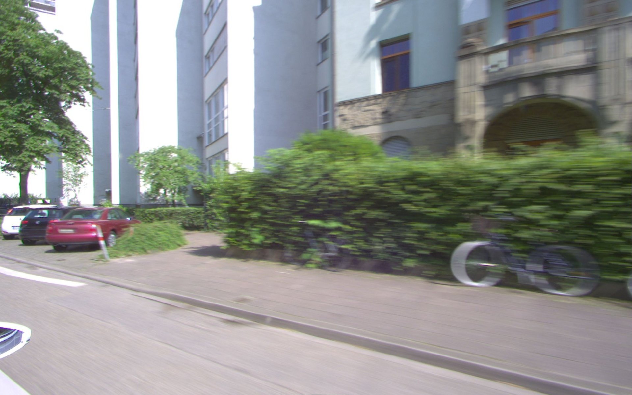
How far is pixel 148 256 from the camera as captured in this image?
30.2ft

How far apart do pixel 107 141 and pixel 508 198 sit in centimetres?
3544

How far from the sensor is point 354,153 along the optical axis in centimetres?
813

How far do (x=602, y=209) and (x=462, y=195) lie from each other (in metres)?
1.81

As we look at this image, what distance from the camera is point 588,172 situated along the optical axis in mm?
4646

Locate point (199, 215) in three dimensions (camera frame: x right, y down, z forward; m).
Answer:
(-5.86, 0.56, 16.19)

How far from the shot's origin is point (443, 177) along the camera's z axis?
5605 millimetres

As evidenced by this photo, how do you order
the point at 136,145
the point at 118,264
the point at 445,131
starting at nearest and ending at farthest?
the point at 118,264, the point at 445,131, the point at 136,145

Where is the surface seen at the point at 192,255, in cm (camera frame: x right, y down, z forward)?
(-351, 140, 912)

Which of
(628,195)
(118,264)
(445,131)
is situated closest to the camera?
(628,195)

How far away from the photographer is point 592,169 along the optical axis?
15.0 feet

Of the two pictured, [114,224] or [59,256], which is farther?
[114,224]

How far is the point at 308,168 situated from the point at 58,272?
6295 millimetres

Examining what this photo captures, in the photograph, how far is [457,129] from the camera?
11040mm

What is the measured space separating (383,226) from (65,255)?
373 inches

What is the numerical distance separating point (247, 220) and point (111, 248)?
4.68 m

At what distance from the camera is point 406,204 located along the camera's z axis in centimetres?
596

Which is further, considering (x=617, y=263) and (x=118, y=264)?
(x=118, y=264)

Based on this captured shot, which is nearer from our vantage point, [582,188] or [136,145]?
[582,188]

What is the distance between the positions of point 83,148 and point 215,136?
6.95m

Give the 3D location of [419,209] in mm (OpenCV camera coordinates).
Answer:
(1863, 101, 5851)

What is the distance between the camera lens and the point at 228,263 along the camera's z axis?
7.68 meters

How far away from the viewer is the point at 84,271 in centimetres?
733
